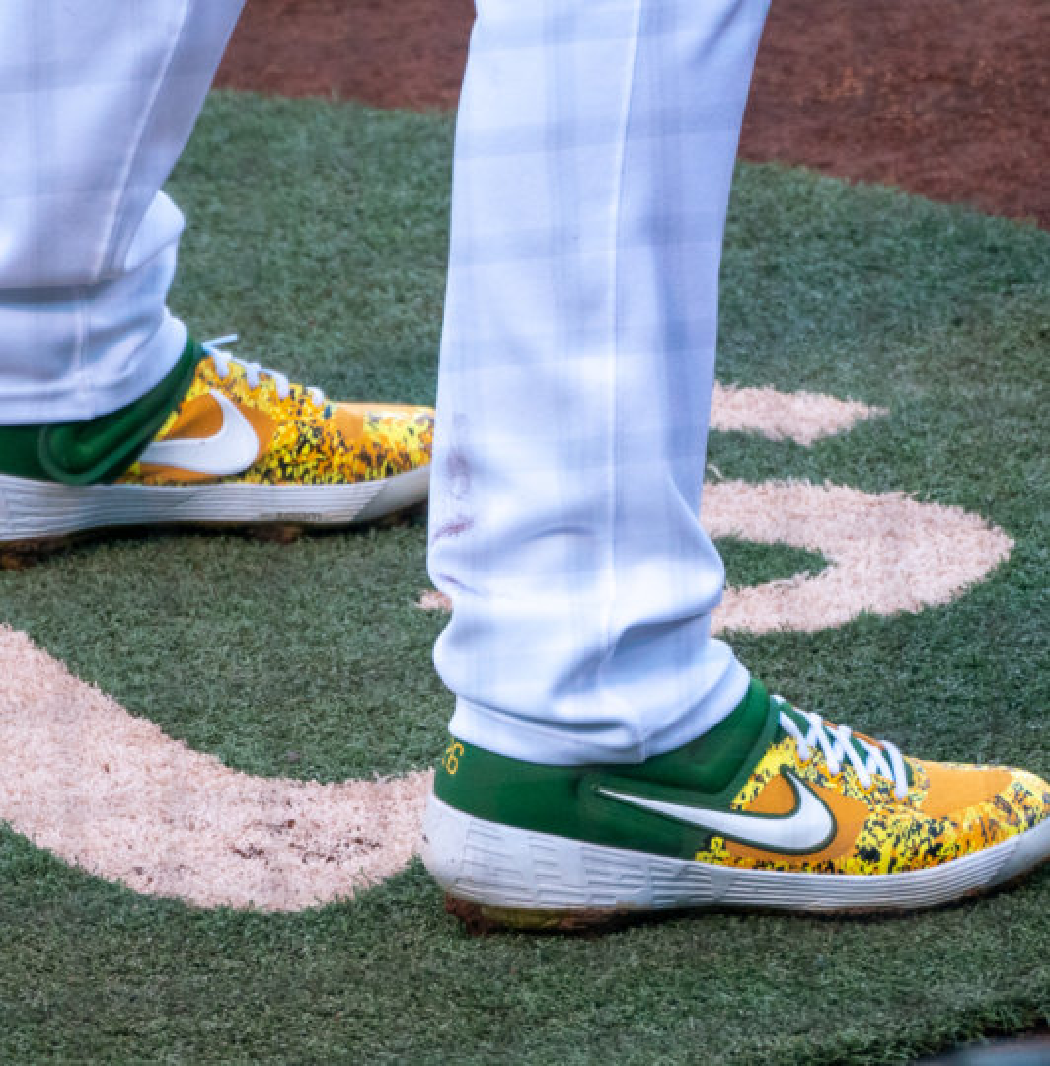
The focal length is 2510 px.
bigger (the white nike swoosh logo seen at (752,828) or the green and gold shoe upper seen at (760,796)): the green and gold shoe upper
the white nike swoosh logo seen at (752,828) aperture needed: 0.04 m
